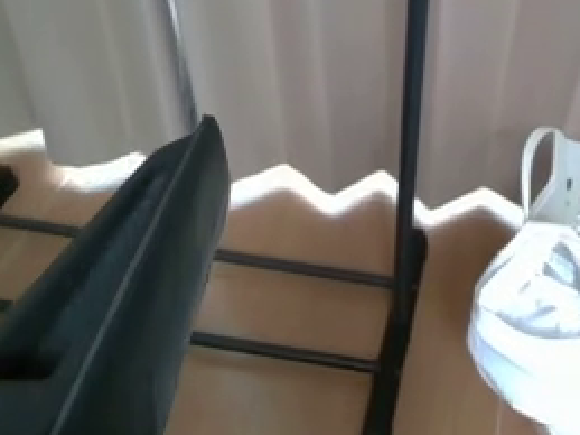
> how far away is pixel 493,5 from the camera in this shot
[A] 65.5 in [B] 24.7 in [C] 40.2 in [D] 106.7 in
[C]
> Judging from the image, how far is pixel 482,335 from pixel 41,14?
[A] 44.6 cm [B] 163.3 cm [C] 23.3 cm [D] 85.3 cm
[D]
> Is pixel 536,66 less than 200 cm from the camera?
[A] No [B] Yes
[B]
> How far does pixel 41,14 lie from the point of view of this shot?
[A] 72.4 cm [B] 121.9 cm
[B]
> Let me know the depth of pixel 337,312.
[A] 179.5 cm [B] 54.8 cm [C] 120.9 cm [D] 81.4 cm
[C]
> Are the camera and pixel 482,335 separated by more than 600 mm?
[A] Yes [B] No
[A]
